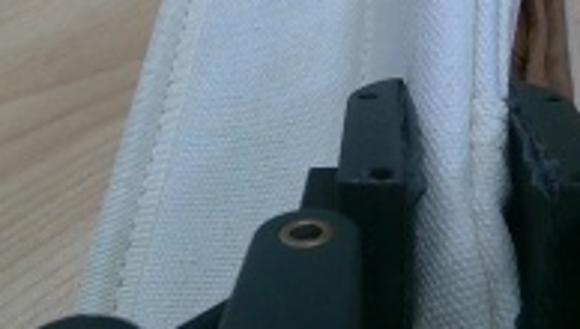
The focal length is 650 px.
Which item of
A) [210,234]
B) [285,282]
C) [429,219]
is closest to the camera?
[285,282]

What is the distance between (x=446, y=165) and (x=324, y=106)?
3.10 inches

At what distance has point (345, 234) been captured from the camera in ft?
0.25

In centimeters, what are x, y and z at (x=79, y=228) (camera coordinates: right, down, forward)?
(-4.9, 1.5, 16.7)

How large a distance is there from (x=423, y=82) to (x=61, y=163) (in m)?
0.11

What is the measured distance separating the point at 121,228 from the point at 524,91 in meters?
0.10

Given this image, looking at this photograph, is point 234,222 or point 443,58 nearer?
point 443,58

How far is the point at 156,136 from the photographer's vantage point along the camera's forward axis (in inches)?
6.91

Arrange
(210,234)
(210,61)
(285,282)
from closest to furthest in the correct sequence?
(285,282) < (210,234) < (210,61)

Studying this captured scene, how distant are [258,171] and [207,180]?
0.041 feet

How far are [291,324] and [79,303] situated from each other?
10.4 centimetres

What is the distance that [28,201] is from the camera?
171 millimetres

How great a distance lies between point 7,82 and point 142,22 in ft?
0.12

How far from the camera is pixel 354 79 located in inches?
6.73

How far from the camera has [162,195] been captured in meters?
0.17

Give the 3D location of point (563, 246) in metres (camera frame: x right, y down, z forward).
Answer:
(0.034, 0.010, 0.076)

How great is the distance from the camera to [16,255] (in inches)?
6.47

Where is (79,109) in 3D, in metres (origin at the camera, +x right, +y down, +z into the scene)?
(-0.054, -0.015, 0.182)

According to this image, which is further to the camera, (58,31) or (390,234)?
(58,31)

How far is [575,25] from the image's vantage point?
194 mm

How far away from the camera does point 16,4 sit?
0.649 feet

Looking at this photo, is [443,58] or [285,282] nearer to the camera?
[285,282]

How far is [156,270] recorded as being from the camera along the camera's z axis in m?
0.15
